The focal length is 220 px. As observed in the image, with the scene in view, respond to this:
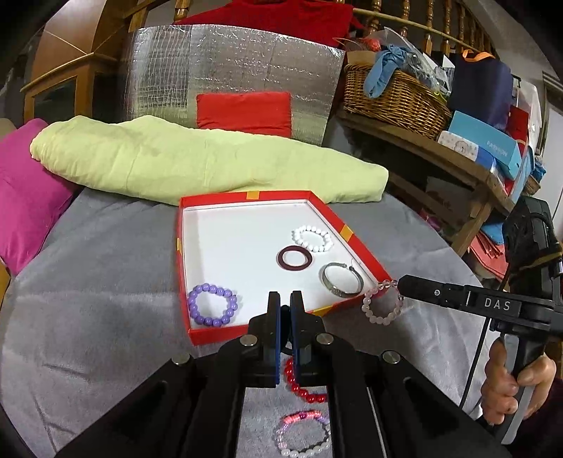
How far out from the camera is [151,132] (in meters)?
0.437

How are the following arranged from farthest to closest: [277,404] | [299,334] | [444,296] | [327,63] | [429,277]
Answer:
[327,63] > [429,277] > [277,404] > [444,296] > [299,334]

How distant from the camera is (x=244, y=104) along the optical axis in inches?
29.59

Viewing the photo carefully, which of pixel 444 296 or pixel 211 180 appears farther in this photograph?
pixel 211 180

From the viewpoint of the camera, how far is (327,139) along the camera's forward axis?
1.033 metres

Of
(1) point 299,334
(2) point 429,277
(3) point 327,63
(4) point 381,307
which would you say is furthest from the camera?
(3) point 327,63

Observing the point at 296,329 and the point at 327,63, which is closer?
the point at 296,329

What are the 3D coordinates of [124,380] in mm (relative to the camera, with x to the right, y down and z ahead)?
(-147, 130, 130)

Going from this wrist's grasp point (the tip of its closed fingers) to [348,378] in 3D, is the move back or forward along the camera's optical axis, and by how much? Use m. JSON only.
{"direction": "back", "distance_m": 0.073}

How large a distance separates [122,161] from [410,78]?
2.805ft

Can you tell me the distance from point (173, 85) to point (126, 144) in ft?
2.033

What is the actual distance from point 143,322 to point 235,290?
11.6cm

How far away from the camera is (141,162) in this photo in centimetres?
31.0

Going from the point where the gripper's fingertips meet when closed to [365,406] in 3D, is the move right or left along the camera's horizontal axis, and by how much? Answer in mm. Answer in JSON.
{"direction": "right", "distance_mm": 24}

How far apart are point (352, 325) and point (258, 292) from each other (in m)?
0.120

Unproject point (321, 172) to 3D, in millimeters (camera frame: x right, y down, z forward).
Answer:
(96, -163, 490)

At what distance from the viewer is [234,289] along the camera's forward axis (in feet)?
0.809

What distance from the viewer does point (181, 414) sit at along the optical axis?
0.044 metres

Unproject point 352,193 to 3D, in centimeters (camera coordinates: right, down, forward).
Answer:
(17.4, -11.7, 50.0)

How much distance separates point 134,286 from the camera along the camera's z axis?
220mm

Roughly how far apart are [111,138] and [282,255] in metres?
0.393

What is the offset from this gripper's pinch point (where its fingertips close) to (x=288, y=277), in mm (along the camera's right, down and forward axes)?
(9, 11, 147)

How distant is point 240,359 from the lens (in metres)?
0.068

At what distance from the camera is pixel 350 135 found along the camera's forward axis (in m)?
1.032

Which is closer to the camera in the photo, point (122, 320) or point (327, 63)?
point (122, 320)

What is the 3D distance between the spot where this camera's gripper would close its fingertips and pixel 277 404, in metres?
0.113

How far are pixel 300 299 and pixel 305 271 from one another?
180 mm
